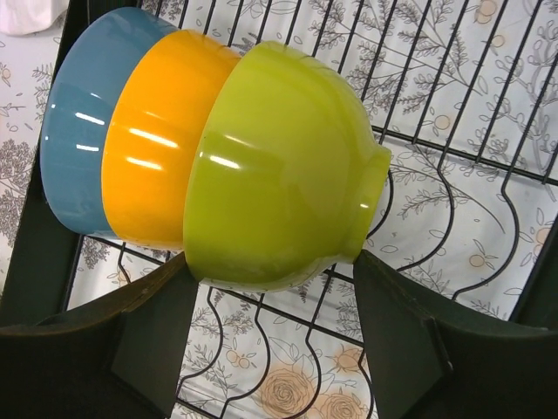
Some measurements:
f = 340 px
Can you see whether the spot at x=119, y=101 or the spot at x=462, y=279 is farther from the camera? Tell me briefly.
The spot at x=462, y=279 is farther.
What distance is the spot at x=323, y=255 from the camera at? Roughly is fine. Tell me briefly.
Close to 126 millimeters.
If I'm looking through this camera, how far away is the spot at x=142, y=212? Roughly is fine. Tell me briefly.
I'd say 137 millimeters.
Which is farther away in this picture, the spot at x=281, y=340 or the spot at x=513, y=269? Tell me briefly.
The spot at x=281, y=340 is deeper.
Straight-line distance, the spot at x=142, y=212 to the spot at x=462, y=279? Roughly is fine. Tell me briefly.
The distance is about 194 millimeters.
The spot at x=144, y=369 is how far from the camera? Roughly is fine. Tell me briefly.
Close to 85 millimeters.
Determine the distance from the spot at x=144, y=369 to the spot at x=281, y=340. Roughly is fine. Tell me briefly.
I'd say 172 millimeters.
